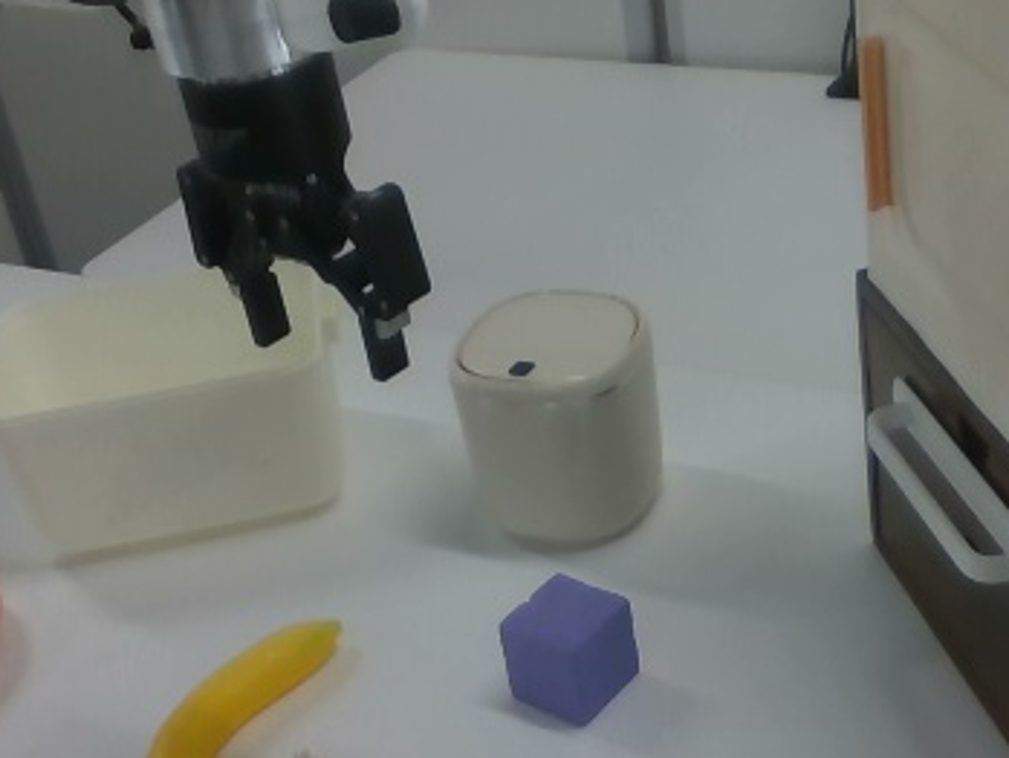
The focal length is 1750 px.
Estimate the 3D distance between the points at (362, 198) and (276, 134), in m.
0.050
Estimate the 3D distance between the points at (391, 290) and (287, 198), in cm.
7.3
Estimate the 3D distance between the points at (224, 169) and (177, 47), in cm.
6.3
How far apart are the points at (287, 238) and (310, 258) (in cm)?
1.5
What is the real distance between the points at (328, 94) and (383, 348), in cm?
12.9
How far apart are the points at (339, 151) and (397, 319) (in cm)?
8.8
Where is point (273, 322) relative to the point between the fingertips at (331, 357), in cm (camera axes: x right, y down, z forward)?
-3.5, -2.0, 2.1
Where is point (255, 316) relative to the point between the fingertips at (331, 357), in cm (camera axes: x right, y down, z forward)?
-4.2, -2.2, 1.0
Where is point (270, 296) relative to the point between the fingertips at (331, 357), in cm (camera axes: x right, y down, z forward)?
-3.5, -3.4, 1.5
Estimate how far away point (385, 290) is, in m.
0.853
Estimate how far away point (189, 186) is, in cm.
91.3
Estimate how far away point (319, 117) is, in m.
0.839
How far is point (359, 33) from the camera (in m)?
0.815
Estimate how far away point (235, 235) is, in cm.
90.0
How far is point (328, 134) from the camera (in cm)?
84.6
